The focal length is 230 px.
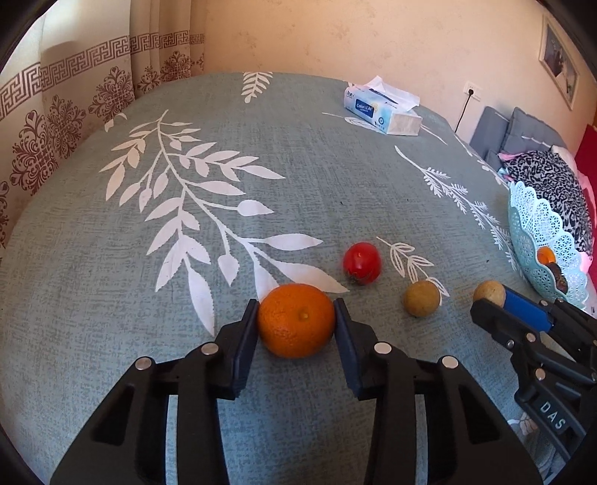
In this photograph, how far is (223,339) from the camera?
86 millimetres

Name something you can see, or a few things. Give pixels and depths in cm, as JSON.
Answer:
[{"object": "grey-green tablecloth", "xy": [111, 298], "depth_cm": 11.3}]

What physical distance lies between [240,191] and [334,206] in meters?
0.08

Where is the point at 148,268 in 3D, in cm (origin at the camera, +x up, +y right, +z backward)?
(-1.5, -10.0, -13.3)

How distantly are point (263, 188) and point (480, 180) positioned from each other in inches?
14.90

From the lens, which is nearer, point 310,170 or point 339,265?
point 339,265

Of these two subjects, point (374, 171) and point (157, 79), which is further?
point (157, 79)

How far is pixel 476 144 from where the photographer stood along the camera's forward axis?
1099 mm

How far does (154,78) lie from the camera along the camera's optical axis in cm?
38.8

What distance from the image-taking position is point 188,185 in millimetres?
188

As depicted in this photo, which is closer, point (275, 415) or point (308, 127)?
point (275, 415)

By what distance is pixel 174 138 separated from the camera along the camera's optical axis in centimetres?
23.3

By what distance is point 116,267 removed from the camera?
128 millimetres

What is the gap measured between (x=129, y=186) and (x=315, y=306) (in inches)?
8.05

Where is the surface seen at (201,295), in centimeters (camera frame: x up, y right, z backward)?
(-3.0, -5.7, -12.9)

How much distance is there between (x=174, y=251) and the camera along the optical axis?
14.5cm

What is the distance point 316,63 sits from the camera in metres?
0.82

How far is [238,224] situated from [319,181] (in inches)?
3.61
